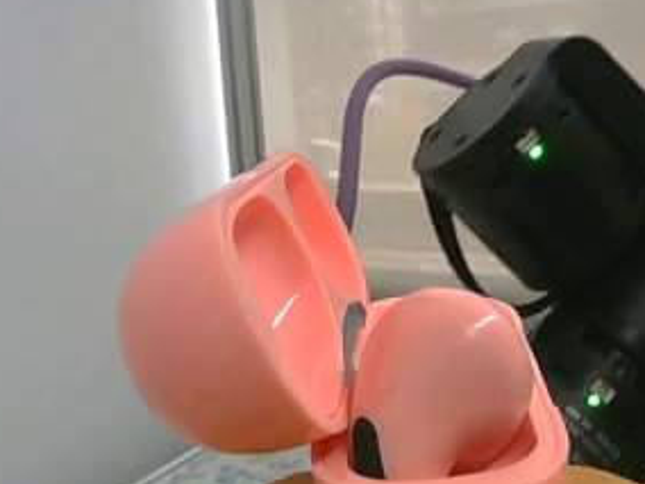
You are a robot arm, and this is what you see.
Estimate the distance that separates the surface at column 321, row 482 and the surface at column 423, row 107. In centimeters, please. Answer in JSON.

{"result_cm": 90.8}

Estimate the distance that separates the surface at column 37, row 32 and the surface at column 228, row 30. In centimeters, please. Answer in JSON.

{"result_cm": 23.1}

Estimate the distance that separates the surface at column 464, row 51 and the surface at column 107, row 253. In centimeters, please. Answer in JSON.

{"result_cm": 41.5}

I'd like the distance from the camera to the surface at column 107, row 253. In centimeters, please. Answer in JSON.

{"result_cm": 92.9}

